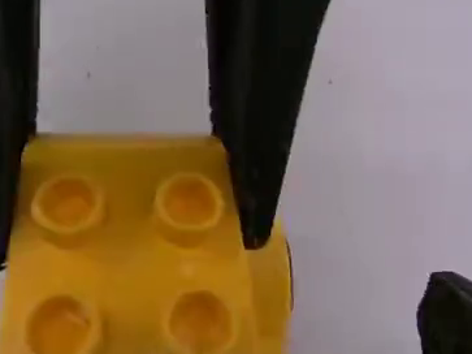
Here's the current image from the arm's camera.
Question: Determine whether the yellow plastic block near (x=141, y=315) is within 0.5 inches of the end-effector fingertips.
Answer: no

